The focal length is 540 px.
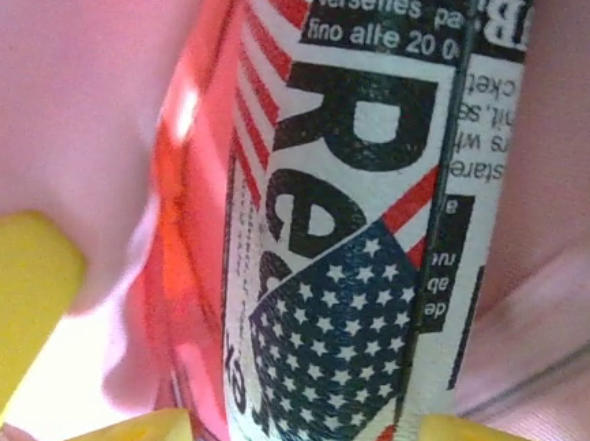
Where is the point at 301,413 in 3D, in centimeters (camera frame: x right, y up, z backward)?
(0.1, -3.4, -9.4)

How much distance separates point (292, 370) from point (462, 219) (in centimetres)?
3.8

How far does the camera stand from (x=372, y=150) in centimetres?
7.6

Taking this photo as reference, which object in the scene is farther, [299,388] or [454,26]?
[299,388]

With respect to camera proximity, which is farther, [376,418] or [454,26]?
[376,418]

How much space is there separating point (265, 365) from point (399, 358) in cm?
2.4

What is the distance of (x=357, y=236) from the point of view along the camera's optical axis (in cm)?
8.1

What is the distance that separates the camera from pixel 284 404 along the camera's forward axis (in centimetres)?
9.5

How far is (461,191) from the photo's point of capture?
79 mm

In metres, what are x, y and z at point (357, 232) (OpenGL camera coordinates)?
(0.009, -0.002, -0.081)

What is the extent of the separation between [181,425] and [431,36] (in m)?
0.069

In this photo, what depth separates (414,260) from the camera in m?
0.082

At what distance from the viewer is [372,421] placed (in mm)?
92

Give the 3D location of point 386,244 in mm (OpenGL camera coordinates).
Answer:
(14, -4, -81)

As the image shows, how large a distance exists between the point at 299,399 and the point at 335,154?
44mm

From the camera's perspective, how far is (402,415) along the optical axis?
3.62 inches

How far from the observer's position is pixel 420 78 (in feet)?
0.238

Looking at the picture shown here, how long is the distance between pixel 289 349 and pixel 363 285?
0.018 m

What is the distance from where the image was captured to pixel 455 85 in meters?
0.073
